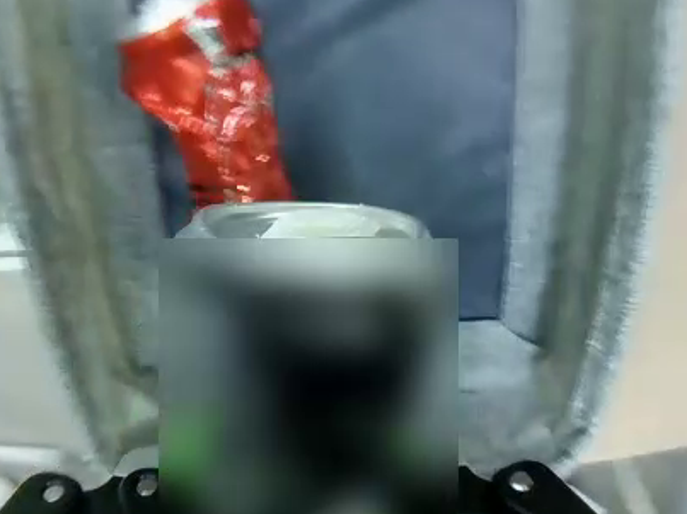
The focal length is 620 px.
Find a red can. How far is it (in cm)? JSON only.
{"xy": [193, 67], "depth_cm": 19.1}
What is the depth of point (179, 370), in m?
0.098
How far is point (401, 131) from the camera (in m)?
0.256
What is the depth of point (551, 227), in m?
0.264
